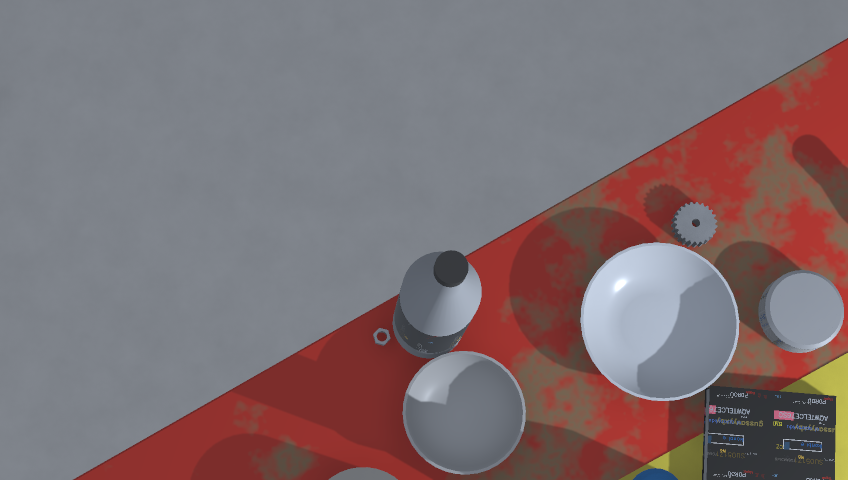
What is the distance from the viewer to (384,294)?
93.56 inches

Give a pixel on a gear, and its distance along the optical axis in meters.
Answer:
(700,221), 1.724 meters

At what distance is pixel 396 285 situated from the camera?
2381 millimetres

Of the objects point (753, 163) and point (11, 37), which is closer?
point (753, 163)

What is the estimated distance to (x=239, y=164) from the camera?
240.4cm

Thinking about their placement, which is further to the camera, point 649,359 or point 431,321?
point 649,359

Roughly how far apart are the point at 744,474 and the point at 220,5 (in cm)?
118.4

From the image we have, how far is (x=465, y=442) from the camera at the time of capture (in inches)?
65.81

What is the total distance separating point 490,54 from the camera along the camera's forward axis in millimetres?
2467

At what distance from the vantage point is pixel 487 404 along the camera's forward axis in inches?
66.20

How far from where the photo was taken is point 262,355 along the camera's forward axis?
234.5 cm

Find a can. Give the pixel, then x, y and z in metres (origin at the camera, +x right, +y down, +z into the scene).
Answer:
(801,311), at (0.398, 0.075, 1.693)

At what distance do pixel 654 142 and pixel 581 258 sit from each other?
769 mm

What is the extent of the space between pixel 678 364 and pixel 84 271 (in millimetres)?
1011

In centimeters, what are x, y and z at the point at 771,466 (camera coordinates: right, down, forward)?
(36.1, 23.5, 166.8)

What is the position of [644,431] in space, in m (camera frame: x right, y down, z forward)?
(0.232, 0.202, 1.691)

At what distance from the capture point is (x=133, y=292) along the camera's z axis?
2.35 metres

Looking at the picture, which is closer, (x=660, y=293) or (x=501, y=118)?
(x=660, y=293)

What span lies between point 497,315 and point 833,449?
37.7cm
